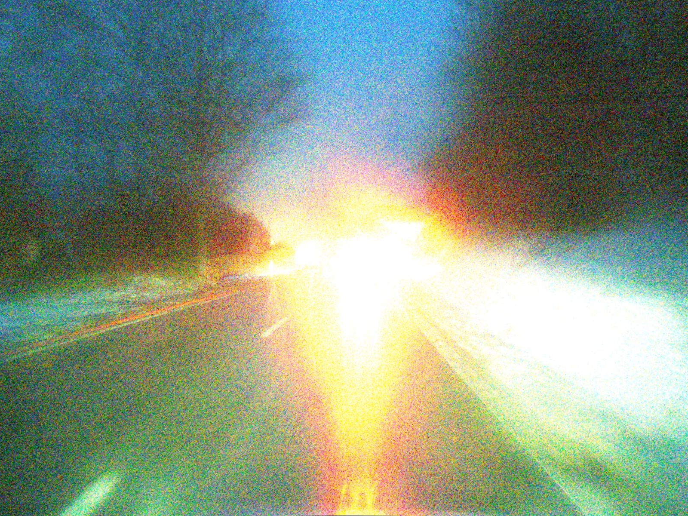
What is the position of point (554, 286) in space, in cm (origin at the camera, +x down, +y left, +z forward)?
(62, -481, 1587)

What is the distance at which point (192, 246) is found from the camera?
31.9 metres

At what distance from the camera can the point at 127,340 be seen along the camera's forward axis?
11.8 metres

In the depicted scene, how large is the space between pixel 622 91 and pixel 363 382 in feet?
40.1

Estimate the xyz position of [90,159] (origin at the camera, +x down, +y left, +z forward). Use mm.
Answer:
(-3152, 8513, 23334)

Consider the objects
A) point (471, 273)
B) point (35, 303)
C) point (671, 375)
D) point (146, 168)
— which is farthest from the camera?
point (146, 168)

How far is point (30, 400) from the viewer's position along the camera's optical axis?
7.09 meters

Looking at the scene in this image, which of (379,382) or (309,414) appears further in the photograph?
(379,382)

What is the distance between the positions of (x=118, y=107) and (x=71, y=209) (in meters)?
5.08

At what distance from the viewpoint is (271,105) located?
2838 centimetres

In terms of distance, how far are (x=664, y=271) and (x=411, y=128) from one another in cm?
3335

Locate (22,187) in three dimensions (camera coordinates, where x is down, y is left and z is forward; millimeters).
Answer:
(-1675, 7965, 17230)

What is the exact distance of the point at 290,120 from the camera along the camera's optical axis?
2883cm

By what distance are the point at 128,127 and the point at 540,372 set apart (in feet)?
69.6

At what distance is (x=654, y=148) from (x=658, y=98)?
144 cm

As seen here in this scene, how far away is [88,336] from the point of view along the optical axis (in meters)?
12.0

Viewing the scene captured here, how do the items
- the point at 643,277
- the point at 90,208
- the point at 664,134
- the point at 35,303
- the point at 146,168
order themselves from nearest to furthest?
the point at 643,277 → the point at 664,134 → the point at 35,303 → the point at 90,208 → the point at 146,168

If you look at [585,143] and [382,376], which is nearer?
[382,376]

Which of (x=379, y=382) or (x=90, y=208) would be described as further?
(x=90, y=208)

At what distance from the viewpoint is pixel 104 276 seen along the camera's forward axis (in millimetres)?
25066

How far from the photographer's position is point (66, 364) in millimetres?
9305

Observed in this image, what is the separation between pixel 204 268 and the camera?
31.5 metres

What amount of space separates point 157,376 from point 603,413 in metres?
5.10
